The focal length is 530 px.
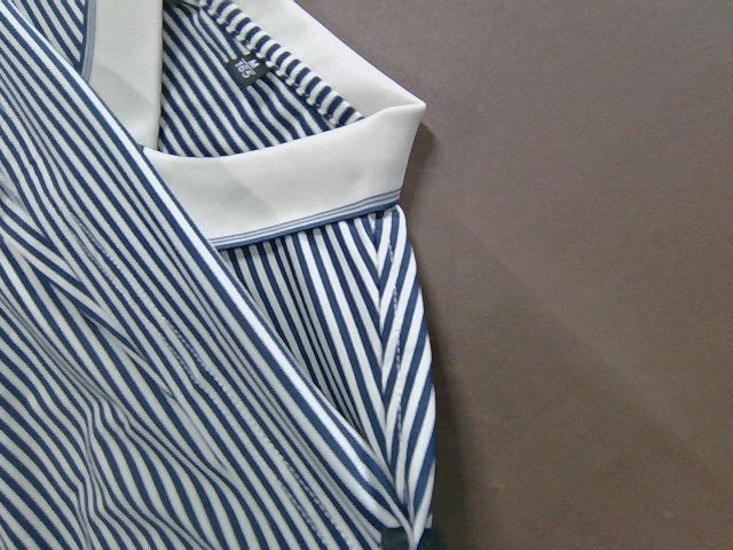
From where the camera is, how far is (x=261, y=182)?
0.745 ft

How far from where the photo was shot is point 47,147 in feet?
0.801

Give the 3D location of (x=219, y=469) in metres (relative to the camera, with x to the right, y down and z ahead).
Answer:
(-0.056, 0.073, 0.198)

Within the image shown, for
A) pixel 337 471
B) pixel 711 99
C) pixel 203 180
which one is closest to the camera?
pixel 337 471

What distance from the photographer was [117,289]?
8.58 inches

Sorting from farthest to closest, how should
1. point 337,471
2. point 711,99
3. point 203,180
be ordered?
point 203,180 > point 711,99 > point 337,471

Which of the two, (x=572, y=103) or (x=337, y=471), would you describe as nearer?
(x=337, y=471)

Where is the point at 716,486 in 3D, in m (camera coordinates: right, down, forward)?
(0.120, 0.073, 0.181)

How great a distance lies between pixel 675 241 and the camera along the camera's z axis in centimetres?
19.6

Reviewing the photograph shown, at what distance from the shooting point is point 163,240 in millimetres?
212

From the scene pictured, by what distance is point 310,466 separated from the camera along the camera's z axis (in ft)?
0.610

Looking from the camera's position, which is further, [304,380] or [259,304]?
[259,304]

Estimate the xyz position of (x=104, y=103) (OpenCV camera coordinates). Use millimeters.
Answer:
(-120, -78, 242)

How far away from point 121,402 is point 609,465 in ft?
0.616

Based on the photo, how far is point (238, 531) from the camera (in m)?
0.195

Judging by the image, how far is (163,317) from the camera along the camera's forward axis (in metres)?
0.210

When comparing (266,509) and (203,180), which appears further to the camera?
(203,180)

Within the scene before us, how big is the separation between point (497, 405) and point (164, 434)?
129 mm

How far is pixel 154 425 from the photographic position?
0.207 m

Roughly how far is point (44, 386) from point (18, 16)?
0.600 ft

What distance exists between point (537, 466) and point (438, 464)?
0.119 feet

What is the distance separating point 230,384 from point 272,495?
0.043 meters

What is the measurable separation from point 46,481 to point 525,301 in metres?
0.214
